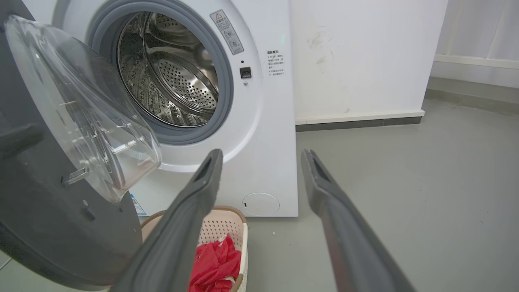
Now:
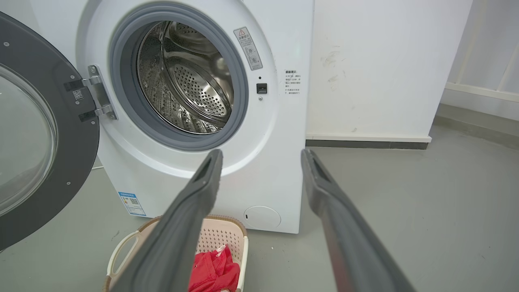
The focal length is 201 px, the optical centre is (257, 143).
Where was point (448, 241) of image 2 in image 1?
[446, 210]
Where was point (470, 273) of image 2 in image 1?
[469, 239]
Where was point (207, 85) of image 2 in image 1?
[194, 78]
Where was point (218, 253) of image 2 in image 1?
[220, 243]
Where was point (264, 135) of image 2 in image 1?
[254, 121]
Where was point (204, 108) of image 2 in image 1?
[194, 102]
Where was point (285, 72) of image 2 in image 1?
[267, 53]
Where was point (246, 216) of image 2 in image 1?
[245, 204]
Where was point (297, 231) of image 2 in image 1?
[296, 214]
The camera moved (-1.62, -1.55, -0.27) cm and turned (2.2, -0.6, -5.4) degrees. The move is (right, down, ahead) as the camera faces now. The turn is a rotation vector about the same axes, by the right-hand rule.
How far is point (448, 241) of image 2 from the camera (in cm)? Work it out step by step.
In image 1: (446, 210)
Lens distortion: too large to triangulate
Depth by eye ~ 58.9 cm
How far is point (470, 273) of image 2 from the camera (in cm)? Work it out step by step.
In image 1: (469, 239)
Lens distortion: too large to triangulate
Depth by eye ~ 50.2 cm
